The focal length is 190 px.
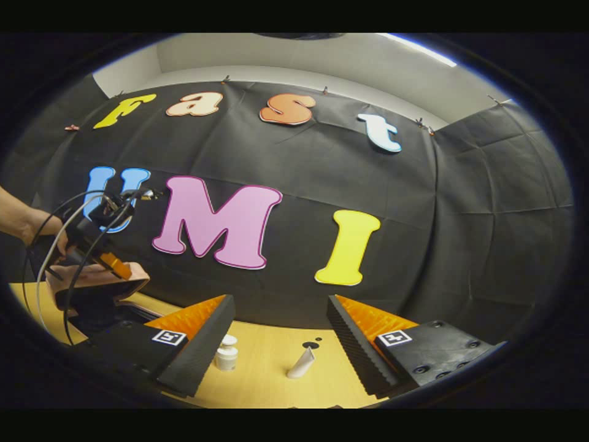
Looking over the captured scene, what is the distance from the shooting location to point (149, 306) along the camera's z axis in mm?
465

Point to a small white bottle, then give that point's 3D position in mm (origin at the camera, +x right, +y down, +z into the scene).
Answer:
[226, 353], at (-142, 323, 274)

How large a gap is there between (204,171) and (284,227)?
12.60 inches

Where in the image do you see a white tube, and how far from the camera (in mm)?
[302,363], 296 mm

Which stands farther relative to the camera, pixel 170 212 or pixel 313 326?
pixel 313 326

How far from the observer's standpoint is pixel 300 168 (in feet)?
1.827

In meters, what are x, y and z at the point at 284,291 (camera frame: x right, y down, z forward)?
(-0.028, 0.256, 0.556)

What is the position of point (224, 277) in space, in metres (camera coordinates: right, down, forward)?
(-0.213, 0.194, 0.519)

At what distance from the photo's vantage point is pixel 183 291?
0.502 metres

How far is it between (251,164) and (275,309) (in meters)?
0.541

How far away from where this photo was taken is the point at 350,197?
1.903 feet

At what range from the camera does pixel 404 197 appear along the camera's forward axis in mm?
618

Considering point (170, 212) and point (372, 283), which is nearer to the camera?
point (170, 212)

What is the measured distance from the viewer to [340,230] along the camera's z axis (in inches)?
22.48

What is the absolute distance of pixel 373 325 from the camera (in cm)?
8.4

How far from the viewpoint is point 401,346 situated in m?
0.051

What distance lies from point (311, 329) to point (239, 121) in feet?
3.003

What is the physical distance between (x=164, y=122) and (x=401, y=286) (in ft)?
4.079
